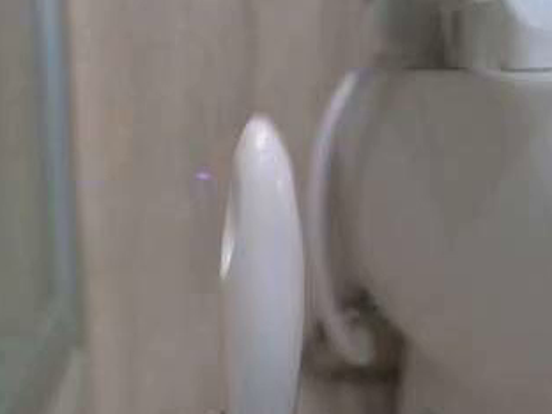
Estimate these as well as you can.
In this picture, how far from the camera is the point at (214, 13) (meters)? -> Around 0.749 meters.
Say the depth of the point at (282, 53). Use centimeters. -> Around 76.5 centimeters.
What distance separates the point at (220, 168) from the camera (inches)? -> Around 29.9 inches.
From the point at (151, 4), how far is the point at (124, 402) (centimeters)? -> Around 39.8 centimeters.
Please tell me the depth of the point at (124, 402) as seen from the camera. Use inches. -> Around 30.0 inches.
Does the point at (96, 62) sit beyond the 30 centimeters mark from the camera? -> Yep.
